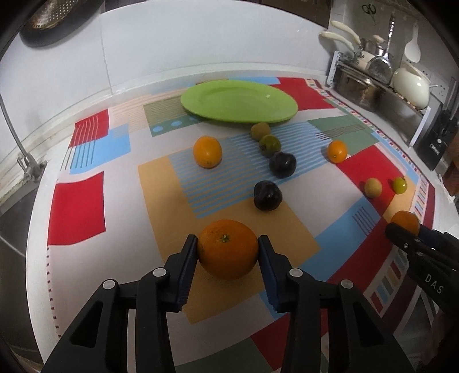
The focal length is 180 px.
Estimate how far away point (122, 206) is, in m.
0.160
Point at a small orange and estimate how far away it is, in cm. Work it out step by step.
Location: (207, 151)
Edges: (192, 152), (222, 152)
Size in the image = 222 - 192 = 30 px
True size: about 3.2 cm
Distance = focal length * true size / size in the image = 180 * 3.2 / 30 = 19.2 cm
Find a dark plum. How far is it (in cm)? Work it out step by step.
Location: (267, 196)
Edges: (268, 180), (268, 211)
Size in the image = 211 - 180 = 31 px
True size: about 2.8 cm
Distance = focal length * true size / size in the image = 180 * 2.8 / 31 = 16.3 cm
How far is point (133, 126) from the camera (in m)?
0.258
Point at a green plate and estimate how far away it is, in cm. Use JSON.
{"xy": [239, 101], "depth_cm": 31.0}
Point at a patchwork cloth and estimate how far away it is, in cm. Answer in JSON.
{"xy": [86, 207], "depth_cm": 15.5}
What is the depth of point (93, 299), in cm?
4.7
